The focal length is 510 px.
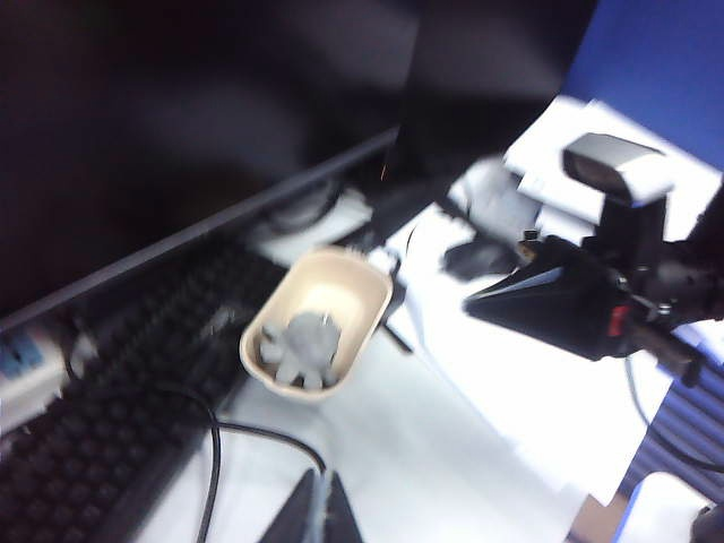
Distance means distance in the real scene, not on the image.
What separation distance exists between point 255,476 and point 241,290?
0.201 metres

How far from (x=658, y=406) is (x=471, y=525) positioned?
0.297 meters

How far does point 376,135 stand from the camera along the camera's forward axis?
0.649 metres

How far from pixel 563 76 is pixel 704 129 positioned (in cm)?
22.2

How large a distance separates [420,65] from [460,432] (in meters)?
0.437

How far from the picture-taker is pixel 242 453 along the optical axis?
0.511 m

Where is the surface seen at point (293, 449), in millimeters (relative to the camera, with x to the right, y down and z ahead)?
(-79, 179, 522)

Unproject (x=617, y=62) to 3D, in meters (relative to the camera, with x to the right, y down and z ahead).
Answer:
(0.375, -0.321, 0.788)

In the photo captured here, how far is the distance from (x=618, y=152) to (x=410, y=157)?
19.48 inches

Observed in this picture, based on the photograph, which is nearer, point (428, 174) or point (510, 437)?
point (510, 437)

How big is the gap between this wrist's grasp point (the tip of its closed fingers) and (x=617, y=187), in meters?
0.258

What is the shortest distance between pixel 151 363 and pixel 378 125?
379 mm

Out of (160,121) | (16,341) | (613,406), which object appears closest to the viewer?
(160,121)

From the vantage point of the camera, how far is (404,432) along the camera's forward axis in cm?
55.4

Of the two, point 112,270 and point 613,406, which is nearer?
point 112,270

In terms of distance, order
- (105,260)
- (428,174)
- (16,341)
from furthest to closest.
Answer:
(428,174)
(16,341)
(105,260)

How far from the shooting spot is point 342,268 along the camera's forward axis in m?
0.605

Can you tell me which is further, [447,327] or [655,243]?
[447,327]

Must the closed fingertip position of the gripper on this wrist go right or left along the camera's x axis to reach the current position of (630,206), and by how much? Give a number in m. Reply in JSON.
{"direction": "right", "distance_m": 0.154}

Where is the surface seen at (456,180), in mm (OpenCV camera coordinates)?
(139, -151, 840)

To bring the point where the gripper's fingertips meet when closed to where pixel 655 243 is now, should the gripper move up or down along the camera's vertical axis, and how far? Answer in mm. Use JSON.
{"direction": "up", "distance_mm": 56}

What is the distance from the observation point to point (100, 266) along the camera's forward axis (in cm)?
44.0

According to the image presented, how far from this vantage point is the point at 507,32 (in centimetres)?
68.0

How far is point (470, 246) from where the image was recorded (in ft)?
2.360

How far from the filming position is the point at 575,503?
531 millimetres

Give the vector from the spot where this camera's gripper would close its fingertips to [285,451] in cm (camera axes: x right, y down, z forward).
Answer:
(-7.7, 14.3, 42.4)

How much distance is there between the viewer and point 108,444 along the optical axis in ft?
1.497
